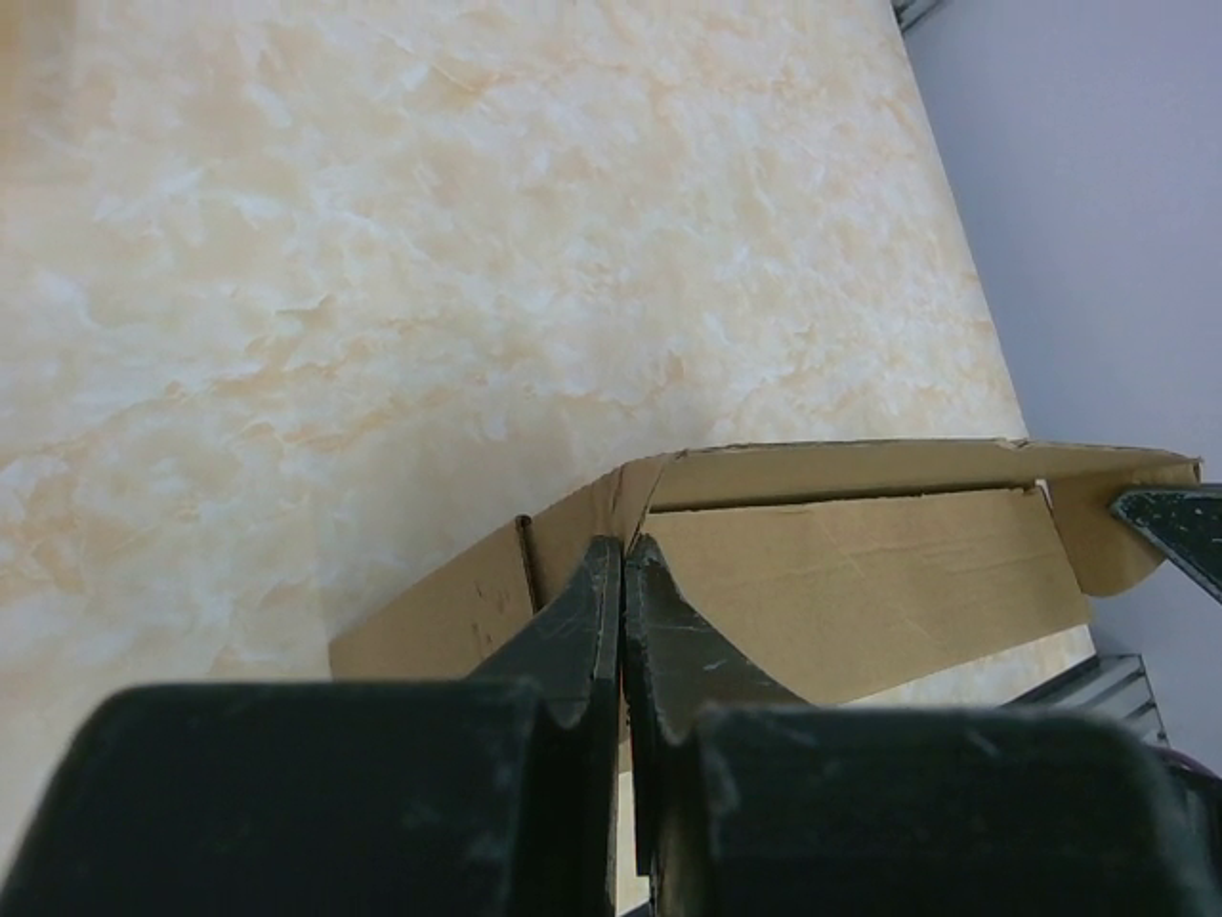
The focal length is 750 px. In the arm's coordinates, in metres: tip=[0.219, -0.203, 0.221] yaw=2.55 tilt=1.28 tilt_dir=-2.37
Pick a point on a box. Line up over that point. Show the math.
Box: pixel (863, 568)
Going straight down, the gripper lands at: (500, 594)
Offset right in the picture ≈ 0.111 m
Offset up in the picture ≈ 0.014 m
Picture right, in the arm's axes = (cos(yaw), sin(yaw)) = (cos(2.55), sin(2.55)) = (-0.830, 0.558)
Picture up, in the arm's axes = (-sin(yaw), cos(yaw)) = (-0.558, -0.830)
Move = offset right × picture right + offset up × picture up = 0.111 × (-0.830, 0.558) + 0.014 × (-0.558, -0.830) = (-0.100, 0.050) m
Goal = tip + move = (0.219, -0.203) + (-0.100, 0.050) = (0.119, -0.153) m
Length of the move = √((-0.100)² + 0.050²) = 0.112 m
Lined up before moving (within 0.02 m)? 0.112 ≥ 0.02, so no
